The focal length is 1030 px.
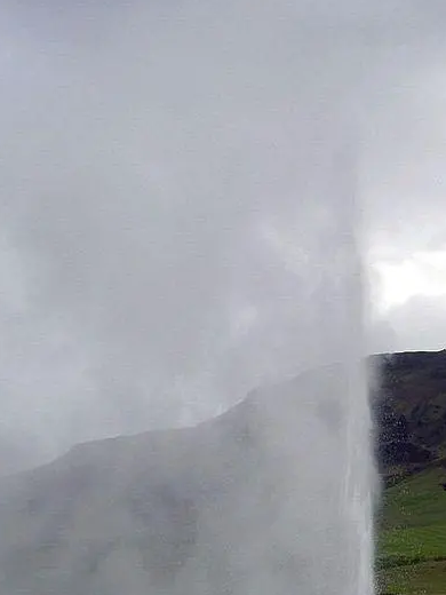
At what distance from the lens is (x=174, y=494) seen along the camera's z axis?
43151 millimetres

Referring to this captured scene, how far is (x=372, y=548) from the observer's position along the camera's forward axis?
18.1 metres

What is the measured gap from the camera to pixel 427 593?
69507 millimetres

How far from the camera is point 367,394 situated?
64.4ft

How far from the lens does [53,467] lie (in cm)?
4467
